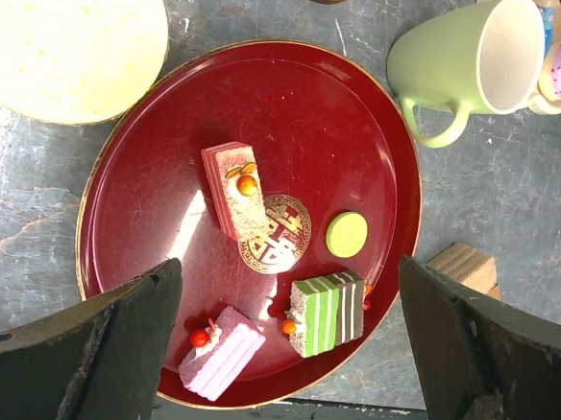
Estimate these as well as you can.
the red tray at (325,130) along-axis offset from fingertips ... 18.5 cm.
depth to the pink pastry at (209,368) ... 29.0 cm.
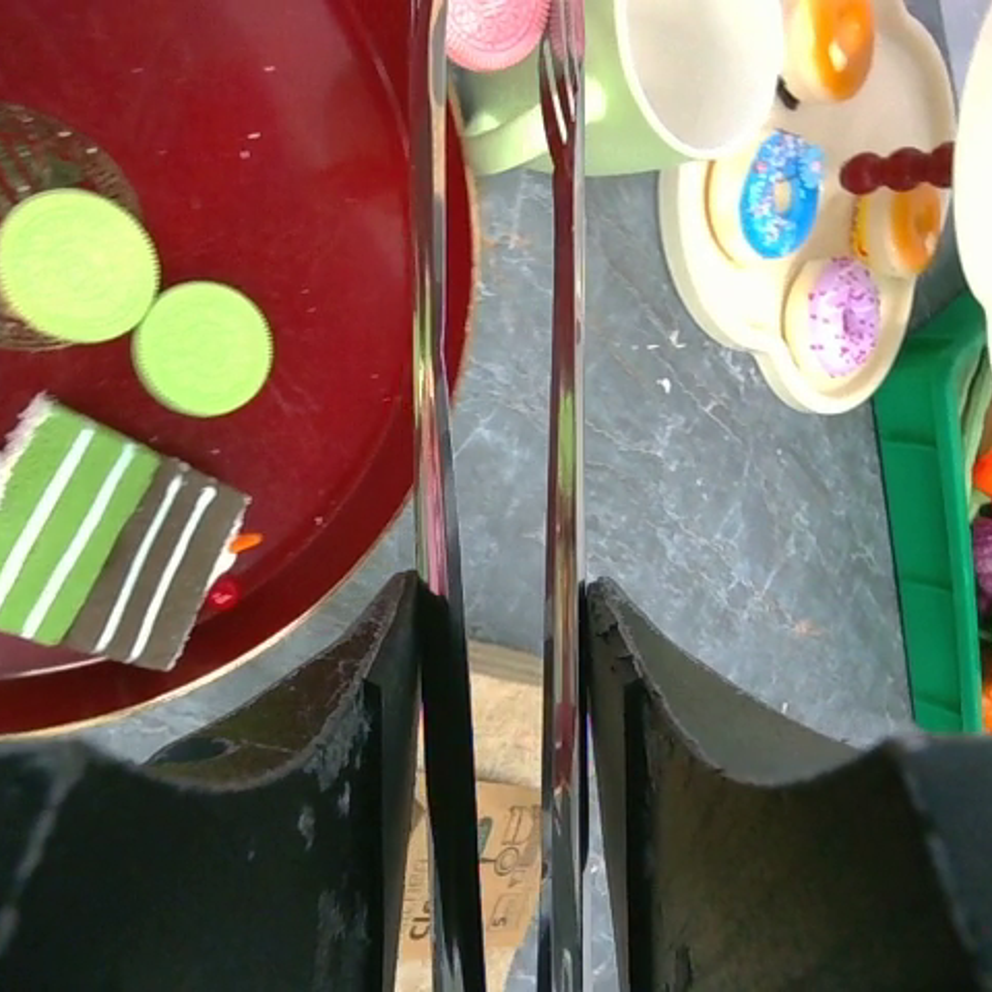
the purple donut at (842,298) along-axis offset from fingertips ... 29.4 cm.
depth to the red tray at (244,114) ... 27.4 cm.
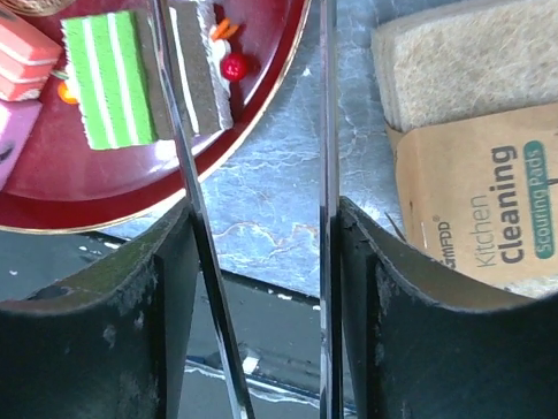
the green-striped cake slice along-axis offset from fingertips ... 8.7 cm.
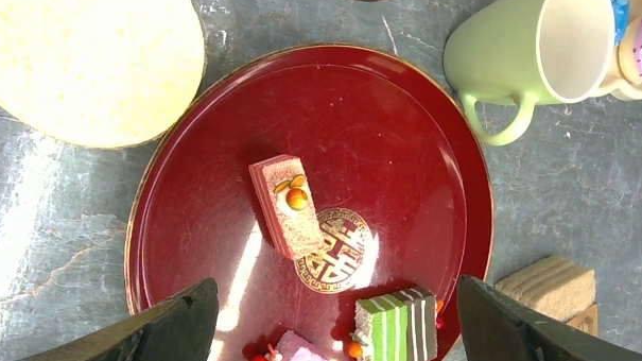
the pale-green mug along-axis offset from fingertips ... 17.6 cm.
